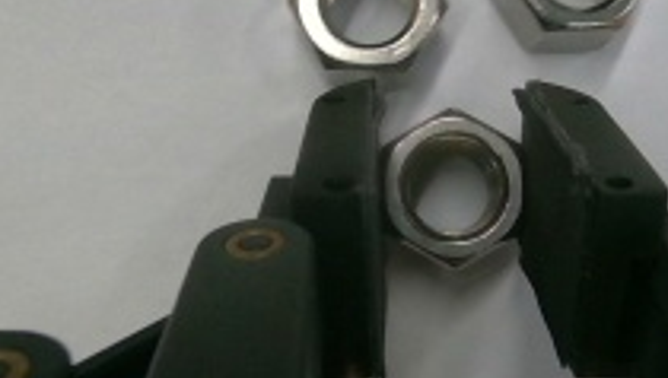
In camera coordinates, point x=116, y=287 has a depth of 10.9 cm.
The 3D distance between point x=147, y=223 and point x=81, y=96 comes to 2.3 cm.
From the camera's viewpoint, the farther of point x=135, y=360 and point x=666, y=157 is point x=666, y=157.
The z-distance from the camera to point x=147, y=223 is 11.0 cm.
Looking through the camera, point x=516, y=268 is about 10.7 cm away.
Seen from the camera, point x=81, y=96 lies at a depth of 11.3 cm.
